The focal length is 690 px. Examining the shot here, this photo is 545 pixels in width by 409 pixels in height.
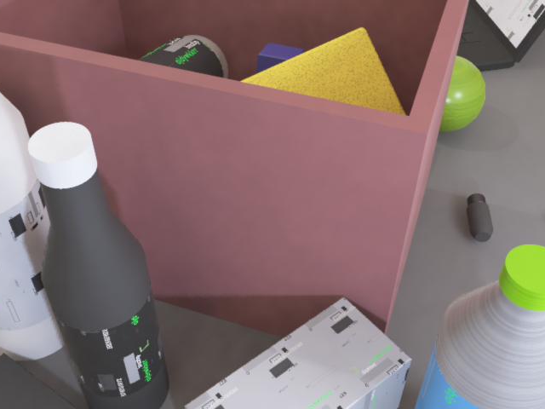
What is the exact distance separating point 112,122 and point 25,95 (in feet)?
0.200

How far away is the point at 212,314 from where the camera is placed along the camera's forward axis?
53.8 centimetres

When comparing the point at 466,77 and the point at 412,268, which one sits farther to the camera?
the point at 466,77

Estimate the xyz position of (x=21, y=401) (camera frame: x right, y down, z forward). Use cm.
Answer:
(-17.0, 13.3, 46.4)

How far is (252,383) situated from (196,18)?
12.50 inches

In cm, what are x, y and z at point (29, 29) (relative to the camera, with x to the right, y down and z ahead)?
(-17.3, -12.4, 48.7)

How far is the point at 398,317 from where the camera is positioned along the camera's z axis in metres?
0.541

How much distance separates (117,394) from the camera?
0.444m

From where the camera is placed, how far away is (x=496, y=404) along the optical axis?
35.4 cm

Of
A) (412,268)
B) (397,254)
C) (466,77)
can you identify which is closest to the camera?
(397,254)

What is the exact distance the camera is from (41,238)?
1.468 feet

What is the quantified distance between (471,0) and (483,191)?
320mm

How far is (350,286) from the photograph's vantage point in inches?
18.04

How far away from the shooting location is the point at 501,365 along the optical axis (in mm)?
344

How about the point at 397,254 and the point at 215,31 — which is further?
the point at 215,31

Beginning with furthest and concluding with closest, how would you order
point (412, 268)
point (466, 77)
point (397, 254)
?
point (466, 77), point (412, 268), point (397, 254)

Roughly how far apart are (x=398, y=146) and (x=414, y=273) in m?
0.229

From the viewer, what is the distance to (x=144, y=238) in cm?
49.8

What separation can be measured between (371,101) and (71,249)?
0.226 meters

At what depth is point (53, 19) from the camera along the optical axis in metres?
0.512

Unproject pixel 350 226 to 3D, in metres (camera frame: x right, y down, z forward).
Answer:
(0.047, 0.013, 0.419)

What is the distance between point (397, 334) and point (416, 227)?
0.116 metres
